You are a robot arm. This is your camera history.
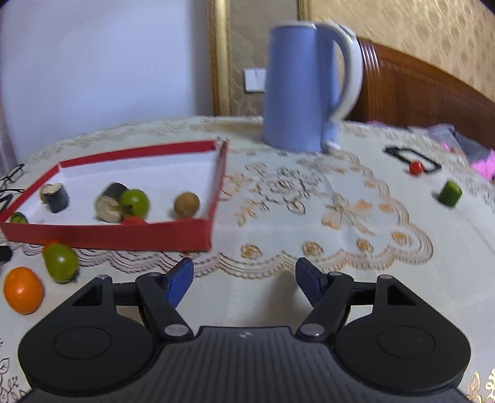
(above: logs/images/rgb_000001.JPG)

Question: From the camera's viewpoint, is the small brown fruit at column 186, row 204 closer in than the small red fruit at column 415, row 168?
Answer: Yes

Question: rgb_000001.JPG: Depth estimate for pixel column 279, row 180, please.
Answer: 29.0 centimeters

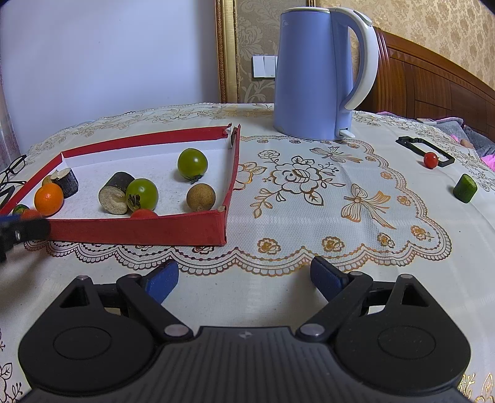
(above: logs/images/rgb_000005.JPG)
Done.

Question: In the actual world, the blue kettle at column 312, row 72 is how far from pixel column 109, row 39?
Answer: 90.7 centimeters

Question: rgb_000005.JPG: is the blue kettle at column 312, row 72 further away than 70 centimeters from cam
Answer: No

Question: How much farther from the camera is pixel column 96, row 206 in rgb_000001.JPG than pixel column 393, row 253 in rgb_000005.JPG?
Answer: 5.1 centimeters

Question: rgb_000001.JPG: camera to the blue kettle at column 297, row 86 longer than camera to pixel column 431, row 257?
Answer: Yes

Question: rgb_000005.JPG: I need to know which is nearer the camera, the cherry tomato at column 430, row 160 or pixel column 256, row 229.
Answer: Pixel column 256, row 229

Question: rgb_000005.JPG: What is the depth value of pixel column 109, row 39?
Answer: 65.1 centimeters

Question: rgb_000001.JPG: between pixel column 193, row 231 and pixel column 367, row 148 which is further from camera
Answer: Pixel column 367, row 148

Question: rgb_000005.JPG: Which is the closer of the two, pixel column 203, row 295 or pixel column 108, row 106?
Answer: Pixel column 203, row 295

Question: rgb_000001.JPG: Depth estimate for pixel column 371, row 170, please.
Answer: 31.4 centimeters

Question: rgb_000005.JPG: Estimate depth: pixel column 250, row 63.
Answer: 73.9 centimeters

